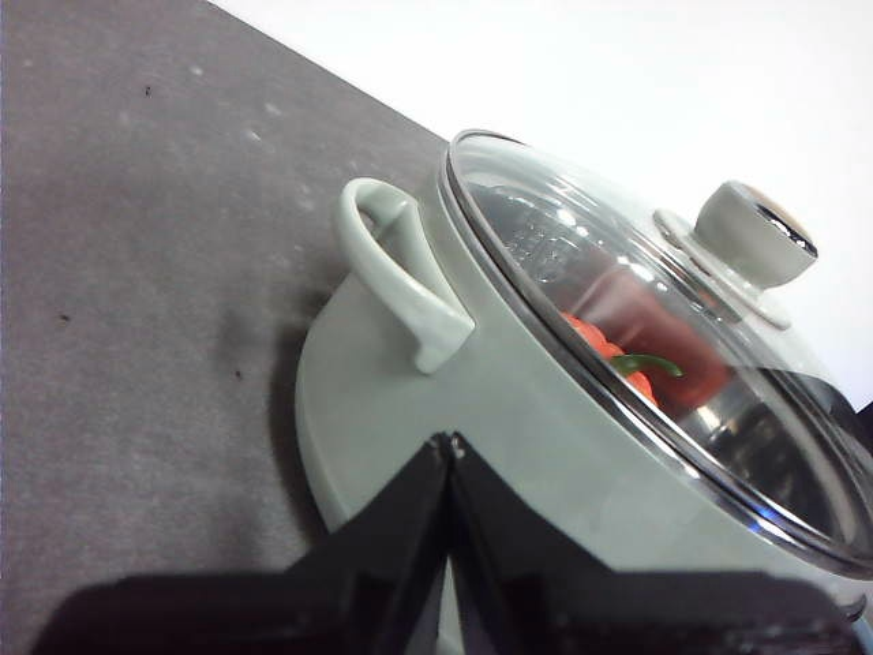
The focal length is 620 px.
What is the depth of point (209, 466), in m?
0.25
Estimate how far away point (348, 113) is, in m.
0.65
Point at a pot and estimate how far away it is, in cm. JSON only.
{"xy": [501, 303], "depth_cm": 18.8}
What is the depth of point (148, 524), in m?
0.22
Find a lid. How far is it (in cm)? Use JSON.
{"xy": [699, 362], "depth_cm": 30.6}
